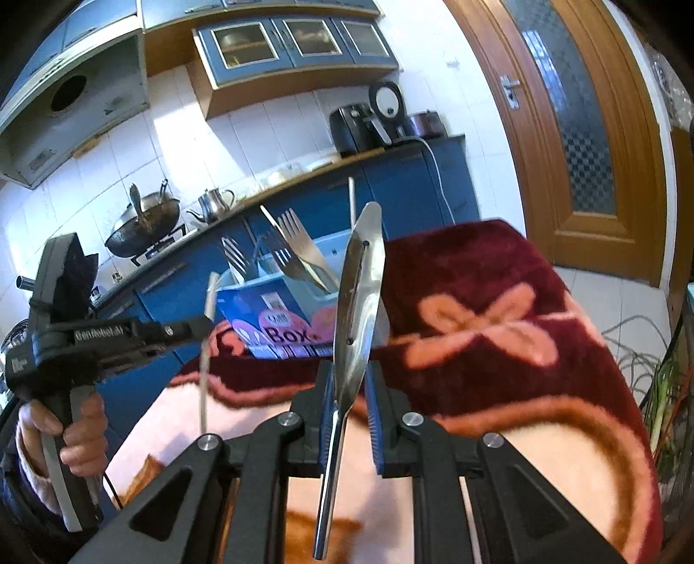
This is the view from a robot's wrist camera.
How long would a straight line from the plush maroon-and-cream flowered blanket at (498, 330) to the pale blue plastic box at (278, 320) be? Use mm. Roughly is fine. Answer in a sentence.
The segment joining the plush maroon-and-cream flowered blanket at (498, 330) and the pale blue plastic box at (278, 320) has a length of 216 millimetres.
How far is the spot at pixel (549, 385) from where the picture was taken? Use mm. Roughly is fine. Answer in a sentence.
Looking through the camera, the spot at pixel (549, 385) is about 146 millimetres away.
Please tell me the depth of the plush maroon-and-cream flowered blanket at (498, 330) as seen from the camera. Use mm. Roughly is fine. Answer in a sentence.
The depth of the plush maroon-and-cream flowered blanket at (498, 330) is 217 millimetres.
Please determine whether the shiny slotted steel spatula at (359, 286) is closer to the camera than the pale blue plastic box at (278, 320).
yes
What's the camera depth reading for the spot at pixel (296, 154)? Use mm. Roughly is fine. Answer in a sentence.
The range from the camera to the spot at pixel (296, 154) is 1219 millimetres.
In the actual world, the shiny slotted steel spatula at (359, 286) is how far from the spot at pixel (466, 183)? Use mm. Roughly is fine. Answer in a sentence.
A string stretched from the shiny slotted steel spatula at (359, 286) to the spot at pixel (466, 183) would measure 1459 millimetres.
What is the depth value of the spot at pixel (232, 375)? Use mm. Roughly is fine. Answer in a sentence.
Looking through the camera, the spot at pixel (232, 375) is about 312 millimetres away.
